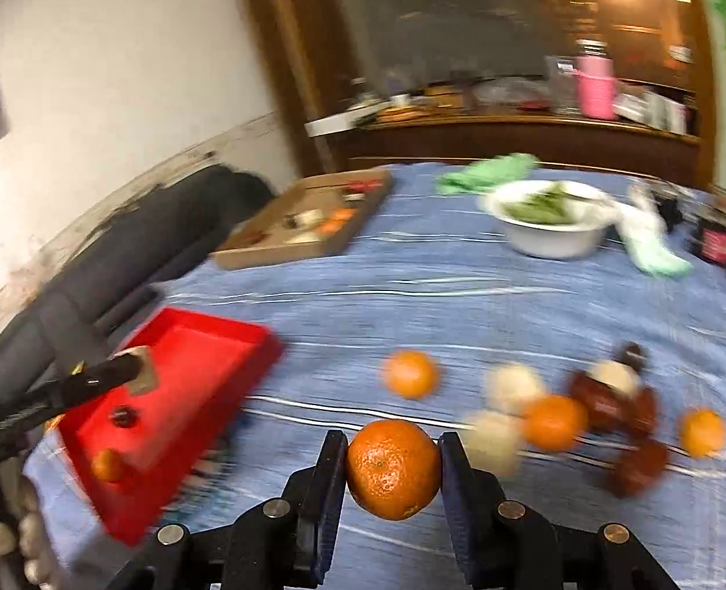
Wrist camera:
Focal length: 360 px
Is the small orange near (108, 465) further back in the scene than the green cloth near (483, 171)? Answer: No
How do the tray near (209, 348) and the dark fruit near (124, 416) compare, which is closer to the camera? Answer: The dark fruit
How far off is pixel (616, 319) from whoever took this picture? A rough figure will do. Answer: 0.24 metres
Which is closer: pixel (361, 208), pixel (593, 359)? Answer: Pixel (593, 359)
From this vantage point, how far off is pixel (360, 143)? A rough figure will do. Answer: 1.10 metres
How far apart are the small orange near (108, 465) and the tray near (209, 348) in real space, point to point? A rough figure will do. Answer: 0.18 metres
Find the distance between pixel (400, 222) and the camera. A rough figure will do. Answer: 0.51 metres
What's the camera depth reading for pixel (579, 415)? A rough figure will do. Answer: 0.17 metres
